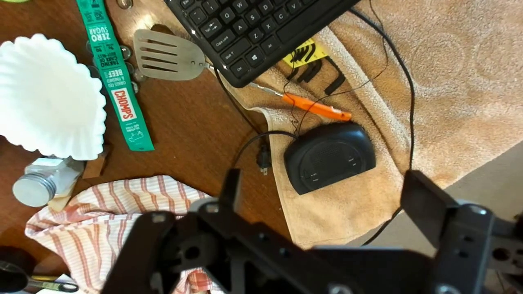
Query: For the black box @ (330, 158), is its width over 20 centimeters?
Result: No.
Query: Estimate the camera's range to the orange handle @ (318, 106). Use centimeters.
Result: ~42.8 centimeters.
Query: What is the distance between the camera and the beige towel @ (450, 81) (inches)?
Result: ~17.9 inches.
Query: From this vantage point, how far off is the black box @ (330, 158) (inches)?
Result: ~17.6 inches.
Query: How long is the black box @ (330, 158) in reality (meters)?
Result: ~0.133 meters.
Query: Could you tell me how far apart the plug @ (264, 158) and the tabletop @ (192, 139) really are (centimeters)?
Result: ~11.7 centimeters.
